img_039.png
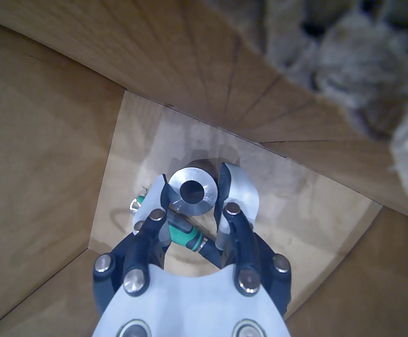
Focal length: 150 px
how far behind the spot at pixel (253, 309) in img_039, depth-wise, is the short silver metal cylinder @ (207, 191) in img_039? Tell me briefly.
The short silver metal cylinder @ (207, 191) in img_039 is 5.7 centimetres farther back.
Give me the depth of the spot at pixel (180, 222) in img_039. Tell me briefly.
Its depth is about 16.5 centimetres.
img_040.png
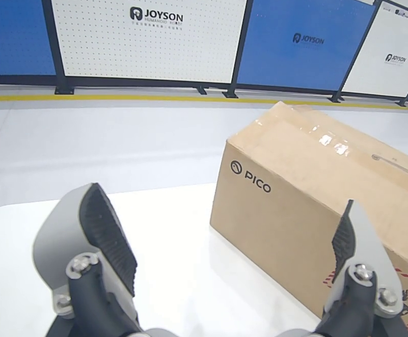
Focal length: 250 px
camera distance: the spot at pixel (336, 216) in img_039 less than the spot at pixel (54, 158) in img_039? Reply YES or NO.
NO
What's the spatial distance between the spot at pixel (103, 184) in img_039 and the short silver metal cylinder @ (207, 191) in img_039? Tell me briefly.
Around 14.9 centimetres, point to point.
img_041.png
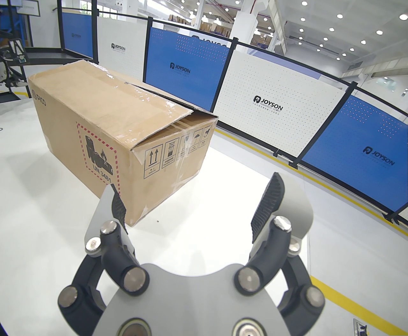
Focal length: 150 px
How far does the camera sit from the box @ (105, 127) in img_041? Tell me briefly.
Depth: 19.0 centimetres.
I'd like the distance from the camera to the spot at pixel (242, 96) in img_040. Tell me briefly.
Roughly 267.4 centimetres from the viewpoint.
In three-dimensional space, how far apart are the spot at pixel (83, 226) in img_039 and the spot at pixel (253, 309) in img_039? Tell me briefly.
About 21.7 centimetres, straight-line.
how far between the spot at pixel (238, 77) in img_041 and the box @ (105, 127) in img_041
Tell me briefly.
Close to 242.8 centimetres.
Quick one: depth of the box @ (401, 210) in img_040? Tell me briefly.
The box @ (401, 210) in img_040 sits about 22.3 centimetres away.
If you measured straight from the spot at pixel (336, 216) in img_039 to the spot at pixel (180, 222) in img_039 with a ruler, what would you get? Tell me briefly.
approx 16.5 centimetres
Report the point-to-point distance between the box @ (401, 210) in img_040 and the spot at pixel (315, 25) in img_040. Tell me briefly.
Approximately 277.0 centimetres.
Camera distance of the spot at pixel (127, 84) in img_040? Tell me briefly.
About 228.7 centimetres.
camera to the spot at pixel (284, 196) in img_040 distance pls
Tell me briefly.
The camera is 26.8 centimetres from the spot at pixel (284, 196) in img_040.
